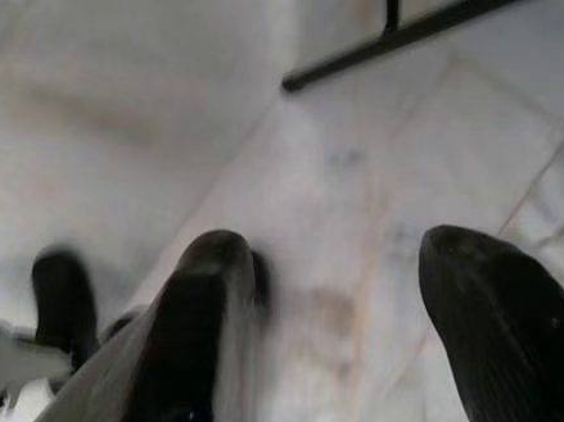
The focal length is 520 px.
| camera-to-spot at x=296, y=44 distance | 64.0cm |
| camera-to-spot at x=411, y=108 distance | 63.9cm |
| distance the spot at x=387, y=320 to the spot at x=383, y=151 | 20.9cm |
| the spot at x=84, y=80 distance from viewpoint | 65.2cm |
